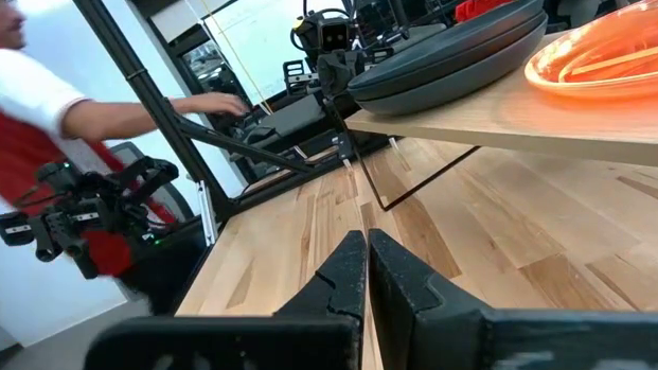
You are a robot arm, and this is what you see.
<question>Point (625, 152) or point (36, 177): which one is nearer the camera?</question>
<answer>Point (625, 152)</answer>
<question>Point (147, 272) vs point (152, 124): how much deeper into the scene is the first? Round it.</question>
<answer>5 inches</answer>
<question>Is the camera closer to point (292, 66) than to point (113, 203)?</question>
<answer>Yes</answer>
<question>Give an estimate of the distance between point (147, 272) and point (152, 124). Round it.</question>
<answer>15 inches</answer>
